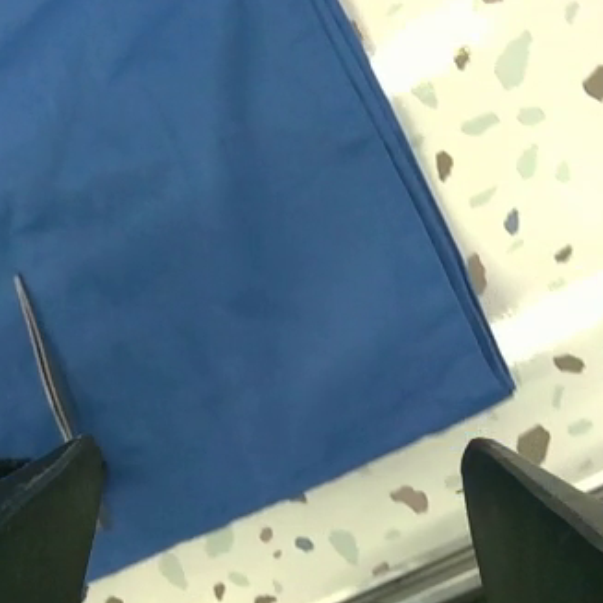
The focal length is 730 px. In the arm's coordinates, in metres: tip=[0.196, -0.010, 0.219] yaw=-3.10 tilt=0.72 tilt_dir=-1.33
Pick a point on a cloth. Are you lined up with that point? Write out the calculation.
Cloth: at (131, 113)
Where the gripper would land if lowered vertically: (354, 335)
Gap right in the image ≈ -0.105 m
Gap up in the image ≈ 0.101 m
Image right, in the arm's axes = (cos(yaw), sin(yaw)) = (cos(-3.10), sin(-3.10)) = (-0.999, -0.042)
Image up, in the arm's axes = (-sin(yaw), cos(yaw)) = (0.042, -0.999)
Move = gap right × image right + gap up × image up = -0.105 × (-0.999, -0.042) + 0.101 × (0.042, -0.999) = (0.109, -0.096) m
Target = tip + move = (0.196, -0.010) + (0.109, -0.096) = (0.305, -0.106) m
Length of the move = √(0.109² + (-0.096)²) = 0.145 m
Lined up (within 0.02 m)? 0.145 ≥ 0.02, so no
